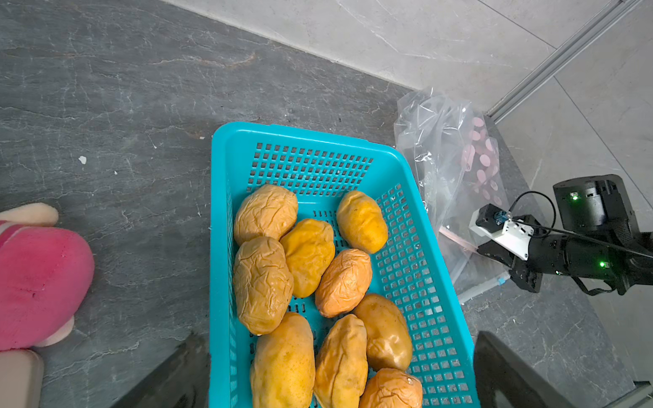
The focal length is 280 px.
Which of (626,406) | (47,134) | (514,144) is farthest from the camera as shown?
(514,144)

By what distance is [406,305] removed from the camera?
1.211ft

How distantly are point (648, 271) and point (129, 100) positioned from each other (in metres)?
0.67

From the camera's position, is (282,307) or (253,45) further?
(253,45)

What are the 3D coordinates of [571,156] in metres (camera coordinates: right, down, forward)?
(0.659, -0.119, 0.715)

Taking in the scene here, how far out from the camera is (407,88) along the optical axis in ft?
2.35

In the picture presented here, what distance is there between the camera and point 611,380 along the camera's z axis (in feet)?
1.75

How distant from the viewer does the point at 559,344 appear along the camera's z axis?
52.1 centimetres

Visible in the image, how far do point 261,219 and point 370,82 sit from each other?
467 millimetres

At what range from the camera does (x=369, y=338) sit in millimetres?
328

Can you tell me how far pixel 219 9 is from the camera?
54.9 cm

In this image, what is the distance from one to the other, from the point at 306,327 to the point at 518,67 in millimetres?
880

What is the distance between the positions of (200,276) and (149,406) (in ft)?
0.87

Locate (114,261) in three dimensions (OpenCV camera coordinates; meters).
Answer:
(-0.214, 0.054, 0.301)

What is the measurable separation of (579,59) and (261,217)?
922mm

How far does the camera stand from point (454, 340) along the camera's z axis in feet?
1.01

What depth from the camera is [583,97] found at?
2.277ft

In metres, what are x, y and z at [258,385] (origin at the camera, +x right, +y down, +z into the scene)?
(-0.061, 0.153, 0.265)

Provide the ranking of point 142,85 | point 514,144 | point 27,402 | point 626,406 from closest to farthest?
point 27,402
point 142,85
point 626,406
point 514,144

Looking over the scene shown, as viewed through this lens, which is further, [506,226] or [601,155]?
[601,155]

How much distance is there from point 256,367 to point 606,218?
1.440 ft

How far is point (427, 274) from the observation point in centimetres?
35.0

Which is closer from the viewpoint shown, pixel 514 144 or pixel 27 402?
pixel 27 402
